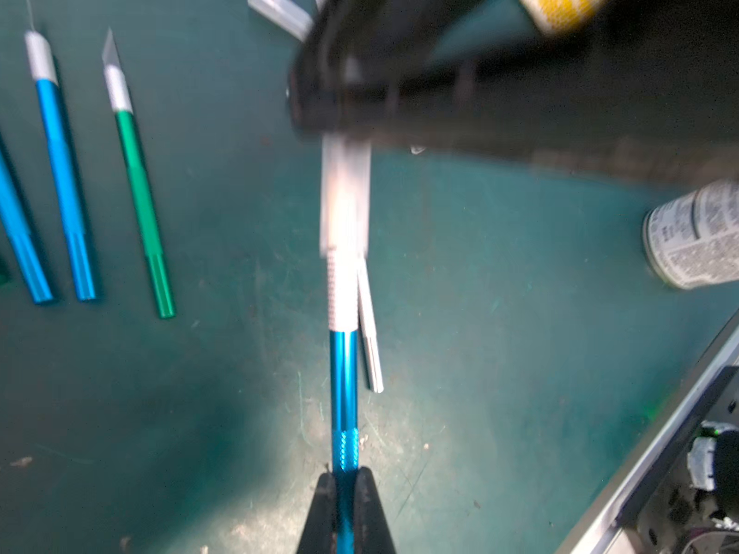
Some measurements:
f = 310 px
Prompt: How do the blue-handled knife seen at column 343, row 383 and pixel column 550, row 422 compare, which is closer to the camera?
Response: the blue-handled knife seen at column 343, row 383

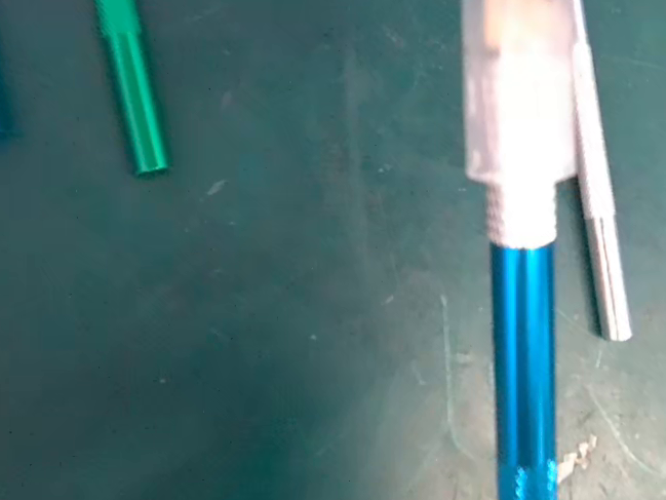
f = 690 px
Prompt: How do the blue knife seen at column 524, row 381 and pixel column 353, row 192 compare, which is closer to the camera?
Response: the blue knife seen at column 524, row 381

